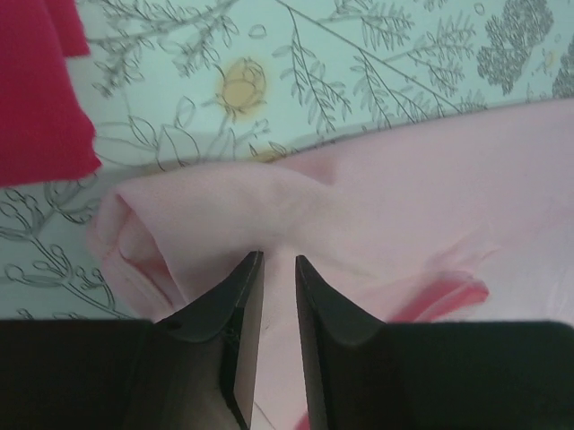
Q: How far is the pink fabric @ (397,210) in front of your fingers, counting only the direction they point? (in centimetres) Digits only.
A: 4.8
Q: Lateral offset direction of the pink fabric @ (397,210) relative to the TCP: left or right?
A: right
